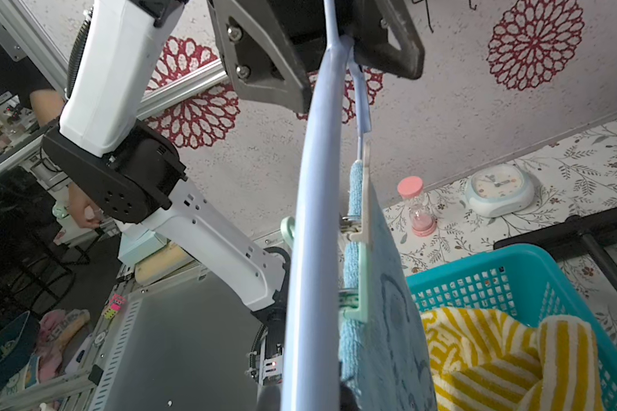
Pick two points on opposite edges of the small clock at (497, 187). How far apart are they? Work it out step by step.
Actual span ~ 9.0 cm
Edge pixels: (492, 167), (505, 214)
Apparent span = sqrt((505 - 492)**2 + (214 - 167)**2) = 49 px
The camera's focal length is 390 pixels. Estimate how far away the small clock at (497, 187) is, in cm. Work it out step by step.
Distance from the camera = focal length * actual span / apparent span = 390 * 9.0 / 49 = 71.6 cm
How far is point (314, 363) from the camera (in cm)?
8.1
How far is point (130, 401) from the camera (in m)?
0.72
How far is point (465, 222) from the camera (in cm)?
69.7
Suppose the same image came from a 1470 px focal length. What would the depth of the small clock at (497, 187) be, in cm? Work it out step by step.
Distance from the camera = focal length * actual span / apparent span = 1470 * 9.0 / 49 = 270.0 cm
